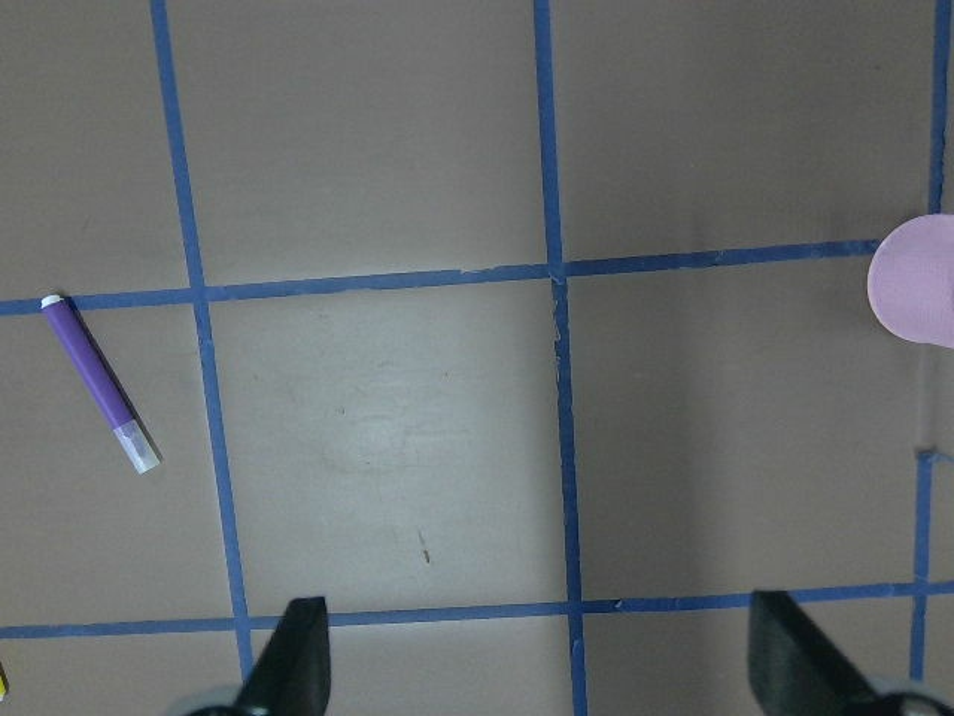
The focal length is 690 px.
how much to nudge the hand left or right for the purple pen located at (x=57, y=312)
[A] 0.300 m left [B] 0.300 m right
A
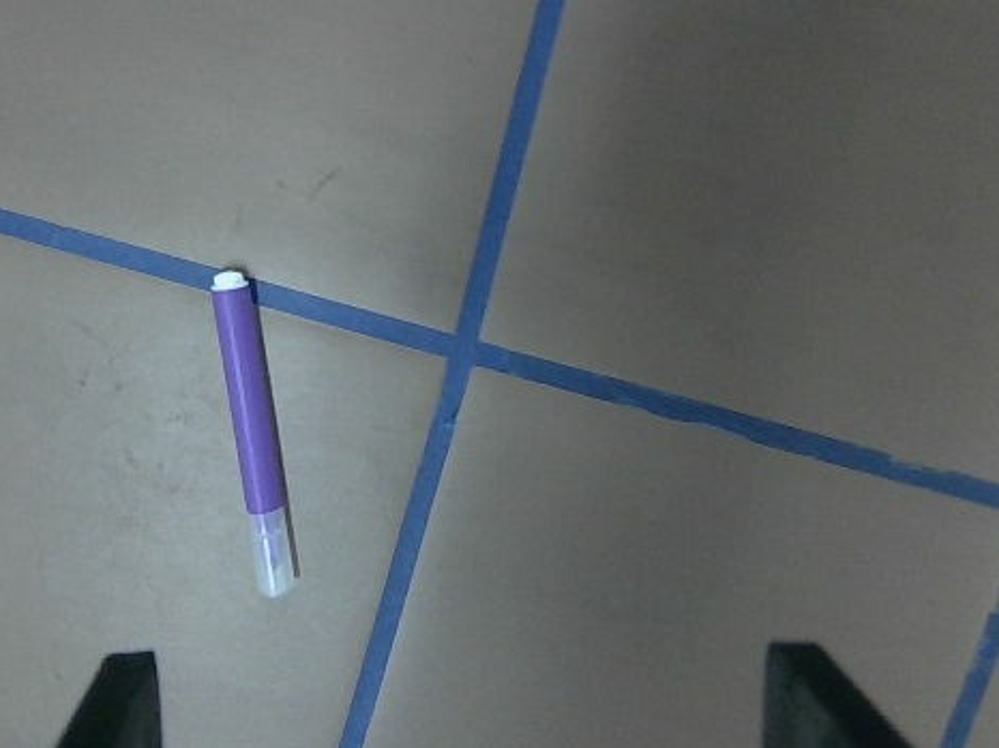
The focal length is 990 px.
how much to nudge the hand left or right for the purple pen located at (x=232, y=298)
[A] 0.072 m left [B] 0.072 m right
A
